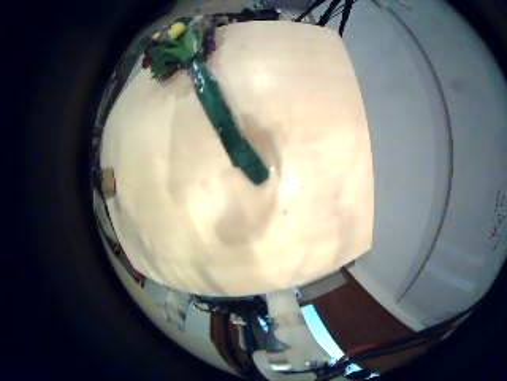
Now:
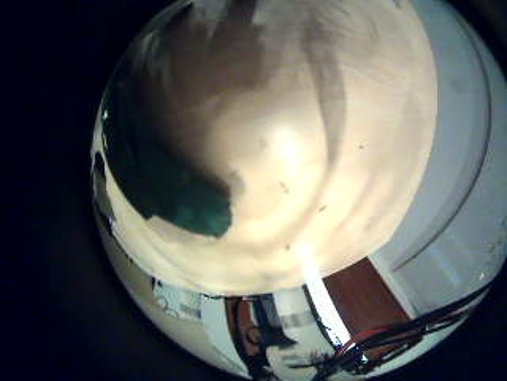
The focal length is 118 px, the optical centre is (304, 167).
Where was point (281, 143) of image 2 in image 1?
[286, 161]
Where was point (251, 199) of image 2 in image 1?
[275, 177]
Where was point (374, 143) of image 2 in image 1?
[317, 163]
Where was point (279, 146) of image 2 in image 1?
[285, 161]
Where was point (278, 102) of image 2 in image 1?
[286, 150]
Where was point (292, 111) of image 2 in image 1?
[289, 153]
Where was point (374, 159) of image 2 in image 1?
[318, 169]
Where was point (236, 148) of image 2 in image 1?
[274, 160]
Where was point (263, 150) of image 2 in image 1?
[281, 162]
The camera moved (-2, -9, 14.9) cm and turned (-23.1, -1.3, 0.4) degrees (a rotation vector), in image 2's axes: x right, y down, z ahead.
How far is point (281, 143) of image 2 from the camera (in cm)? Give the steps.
Same point in image 1: (286, 161)
Lens distortion: small
Without the rotation = (286, 161) rotated by (23.1, 1.3, -0.4) degrees = (287, 110)
Shift in y = 110 - 143 = -33 px
Pixels from centre = 110 - 167 = -57 px
Depth = (focal length * move down - pixels from centre * move ahead) / shift = (118 * (-9) - (-57) * 14.9) / (-33) = (-1062 - (-849.3)) / (-33) = -212.7 / (-33) = 6.4 cm
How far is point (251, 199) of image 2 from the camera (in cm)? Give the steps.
Same point in image 1: (275, 177)
Lens distortion: small
Without the rotation = (275, 177) rotated by (23.1, 1.3, -0.4) degrees = (276, 128)
Shift in y = 128 - 199 = -71 px
Pixels from centre = 128 - 167 = -39 px
Depth = (focal length * move down - pixels from centre * move ahead) / shift = (118 * (-9) - (-39) * 14.9) / (-71) = (-1062 - (-581.1)) / (-71) = -480.9 / (-71) = 6.8 cm
